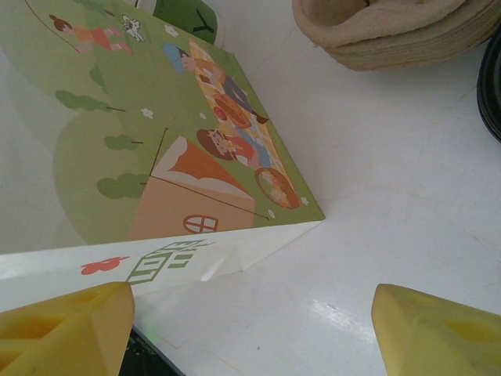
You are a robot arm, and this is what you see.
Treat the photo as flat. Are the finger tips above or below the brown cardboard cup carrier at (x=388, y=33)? below
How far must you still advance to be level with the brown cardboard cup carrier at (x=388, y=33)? 98 mm
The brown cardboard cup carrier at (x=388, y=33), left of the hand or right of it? right
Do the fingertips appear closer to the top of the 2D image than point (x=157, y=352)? yes
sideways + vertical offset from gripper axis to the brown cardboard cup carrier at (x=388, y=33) 66 mm to the right; 73 mm up
